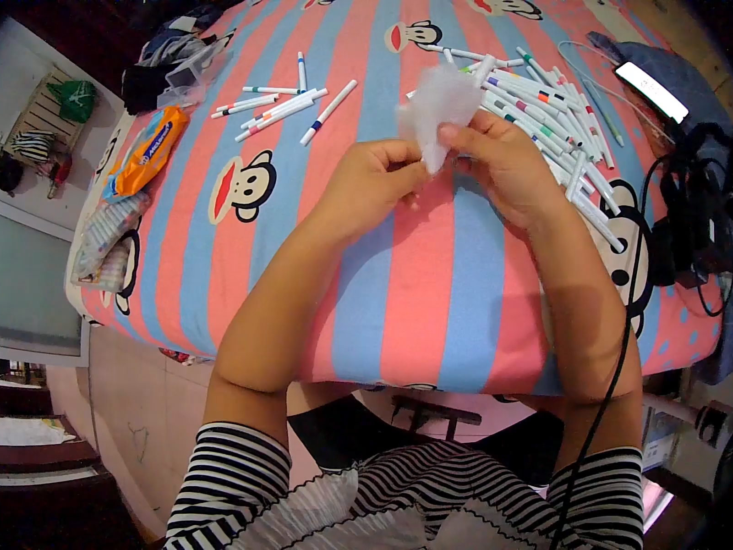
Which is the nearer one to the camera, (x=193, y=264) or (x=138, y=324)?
(x=193, y=264)

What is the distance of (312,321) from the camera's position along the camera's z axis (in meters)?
0.28

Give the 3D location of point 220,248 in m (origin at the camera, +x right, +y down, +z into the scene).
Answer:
(-0.185, -0.034, 0.326)

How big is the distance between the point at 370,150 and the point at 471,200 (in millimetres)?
121

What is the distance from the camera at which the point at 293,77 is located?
37.2 centimetres

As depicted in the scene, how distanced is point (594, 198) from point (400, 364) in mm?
296

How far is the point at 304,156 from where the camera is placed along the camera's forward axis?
0.34 metres

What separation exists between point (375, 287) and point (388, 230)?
60 mm

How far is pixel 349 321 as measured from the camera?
288 millimetres

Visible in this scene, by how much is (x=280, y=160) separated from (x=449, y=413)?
82.8 centimetres

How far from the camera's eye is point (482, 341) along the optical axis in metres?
0.26

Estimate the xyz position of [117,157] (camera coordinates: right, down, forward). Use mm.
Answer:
(-634, -306, 464)

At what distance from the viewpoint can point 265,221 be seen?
12.75 inches

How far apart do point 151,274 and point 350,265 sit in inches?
12.80

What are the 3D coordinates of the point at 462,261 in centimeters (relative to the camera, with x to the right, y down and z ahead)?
(9.4, -1.3, 26.5)

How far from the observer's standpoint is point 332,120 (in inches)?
13.33

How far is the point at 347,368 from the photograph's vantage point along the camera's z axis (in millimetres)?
300

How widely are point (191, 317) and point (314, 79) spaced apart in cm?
40.7

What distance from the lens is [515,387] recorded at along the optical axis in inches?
10.43
